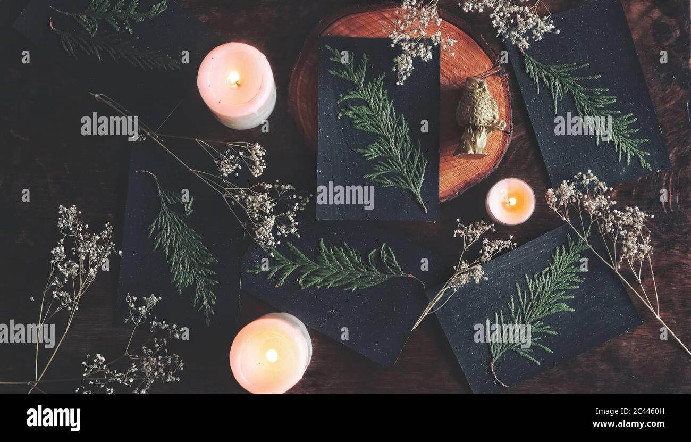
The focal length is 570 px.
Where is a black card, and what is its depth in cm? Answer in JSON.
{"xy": [571, 326], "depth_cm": 47.1}
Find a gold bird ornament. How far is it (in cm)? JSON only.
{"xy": [476, 117], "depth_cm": 43.1}
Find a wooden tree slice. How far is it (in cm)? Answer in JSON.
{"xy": [449, 90], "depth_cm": 46.0}
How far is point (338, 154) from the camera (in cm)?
45.2
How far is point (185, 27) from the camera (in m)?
0.461
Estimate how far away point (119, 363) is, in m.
0.467
